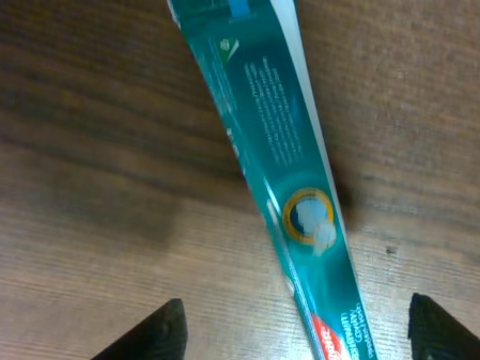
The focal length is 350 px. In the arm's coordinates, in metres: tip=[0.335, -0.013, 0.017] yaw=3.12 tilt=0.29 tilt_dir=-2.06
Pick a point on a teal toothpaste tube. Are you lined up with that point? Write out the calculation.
Teal toothpaste tube: pixel (242, 32)
Going straight down, the gripper lands at: (275, 278)
Offset right in the image ≈ -0.011 m
Offset up in the image ≈ 0.076 m
Image right, in the arm's axes = (cos(yaw), sin(yaw)) = (cos(3.12), sin(3.12)) = (-1.000, 0.022)
Image up, in the arm's axes = (-sin(yaw), cos(yaw)) = (-0.022, -1.000)
Move = offset right · image right + offset up · image up = -0.011 · (-1.000, 0.022) + 0.076 · (-0.022, -1.000) = (0.009, -0.076) m
New position = tip + move = (0.335, -0.013) + (0.009, -0.076) = (0.344, -0.089) m
Distance to move = √(0.009² + (-0.076)²) = 0.077 m
Lined up (within 0.02 m)? 0.077 ≥ 0.02, so no
